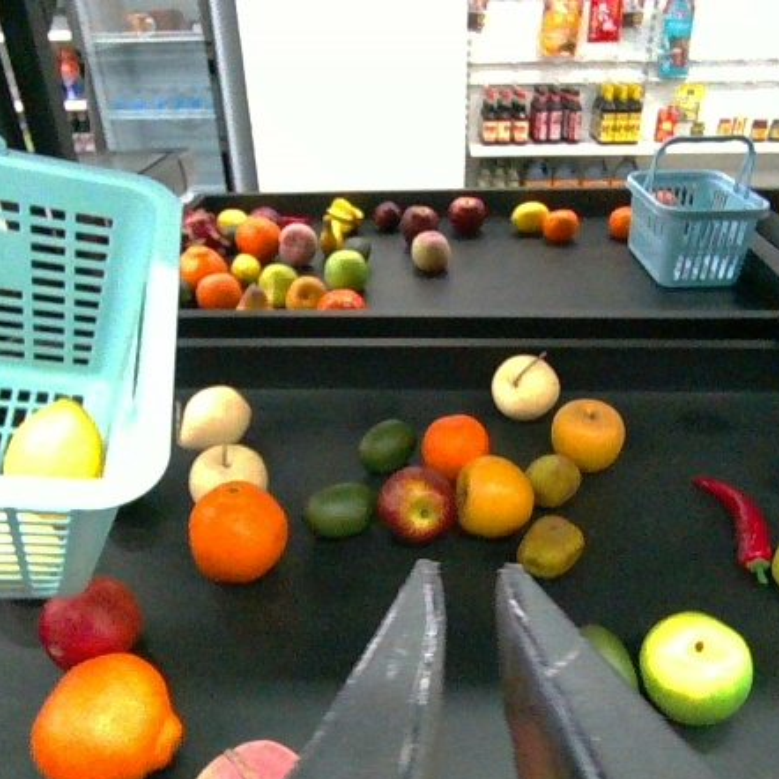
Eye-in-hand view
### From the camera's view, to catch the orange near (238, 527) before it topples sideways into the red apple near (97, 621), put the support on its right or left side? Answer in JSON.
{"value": "left"}

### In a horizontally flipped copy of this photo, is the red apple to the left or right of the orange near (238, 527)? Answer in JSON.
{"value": "right"}

